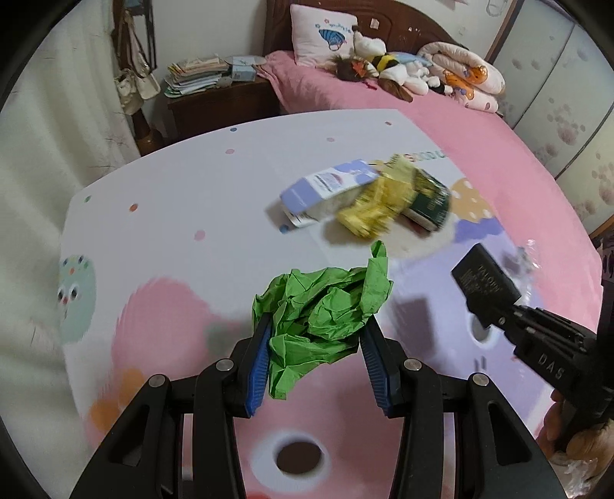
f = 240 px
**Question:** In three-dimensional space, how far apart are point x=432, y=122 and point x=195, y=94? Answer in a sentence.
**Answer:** The distance separating point x=432, y=122 and point x=195, y=94 is roughly 0.946 m.

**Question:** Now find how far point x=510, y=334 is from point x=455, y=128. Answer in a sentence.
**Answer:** A straight line from point x=455, y=128 to point x=510, y=334 would be 0.993 m long.

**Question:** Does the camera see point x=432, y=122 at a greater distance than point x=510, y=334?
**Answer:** yes

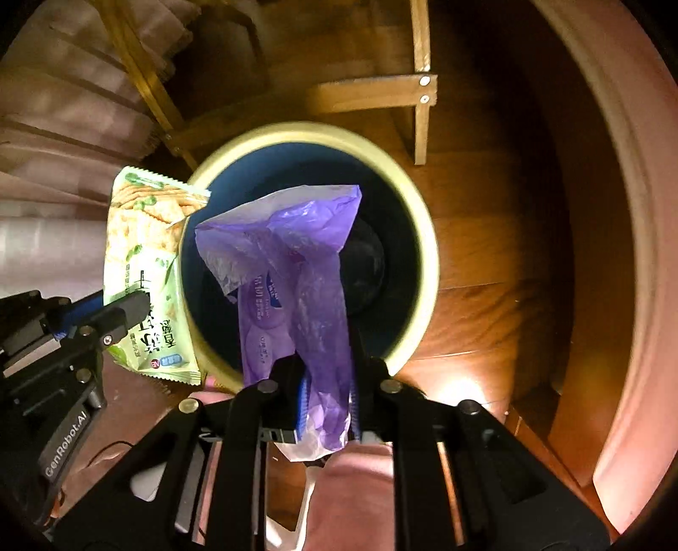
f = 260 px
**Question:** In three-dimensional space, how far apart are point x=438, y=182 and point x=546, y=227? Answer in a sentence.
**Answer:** The distance separating point x=438, y=182 and point x=546, y=227 is roughly 0.215 m.

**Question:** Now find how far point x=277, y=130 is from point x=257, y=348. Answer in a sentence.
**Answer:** A straight line from point x=257, y=348 to point x=277, y=130 would be 0.169 m long.

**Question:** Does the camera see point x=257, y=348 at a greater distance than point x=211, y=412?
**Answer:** yes

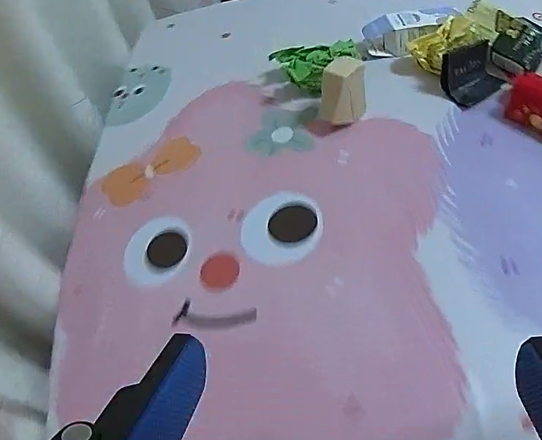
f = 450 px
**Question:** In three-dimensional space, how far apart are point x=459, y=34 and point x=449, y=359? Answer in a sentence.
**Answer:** The distance separating point x=459, y=34 and point x=449, y=359 is roughly 0.312 m.

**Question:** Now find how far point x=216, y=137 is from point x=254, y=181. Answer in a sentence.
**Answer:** A straight line from point x=254, y=181 to point x=216, y=137 would be 0.079 m long.

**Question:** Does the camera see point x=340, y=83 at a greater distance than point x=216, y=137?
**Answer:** no

